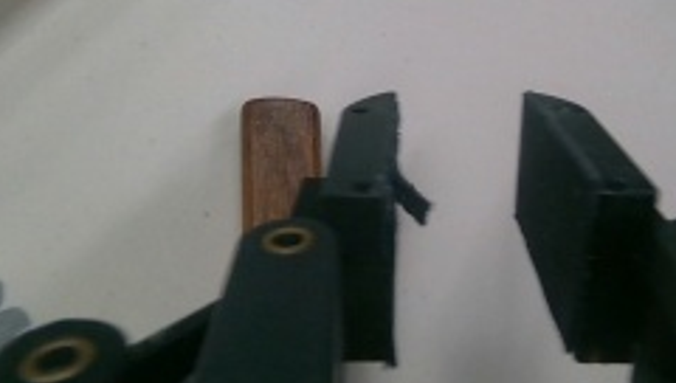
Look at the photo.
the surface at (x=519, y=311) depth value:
13 cm
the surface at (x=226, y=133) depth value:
14 cm
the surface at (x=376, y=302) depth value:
8 cm
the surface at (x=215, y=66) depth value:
14 cm
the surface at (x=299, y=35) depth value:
15 cm
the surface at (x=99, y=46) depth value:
14 cm
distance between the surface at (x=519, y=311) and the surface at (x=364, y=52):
7 cm
